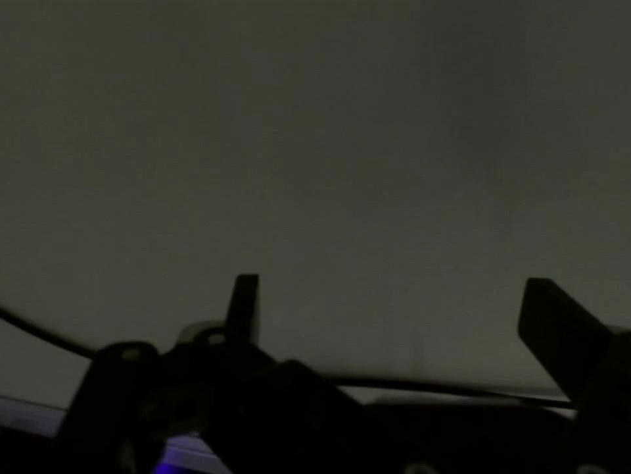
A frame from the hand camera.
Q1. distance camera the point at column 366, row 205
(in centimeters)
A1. 19.4 cm.

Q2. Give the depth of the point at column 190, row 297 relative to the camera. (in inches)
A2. 9.2 in.

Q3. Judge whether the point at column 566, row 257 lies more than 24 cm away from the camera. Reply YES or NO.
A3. NO.

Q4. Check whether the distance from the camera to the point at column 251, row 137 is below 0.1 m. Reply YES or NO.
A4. NO.

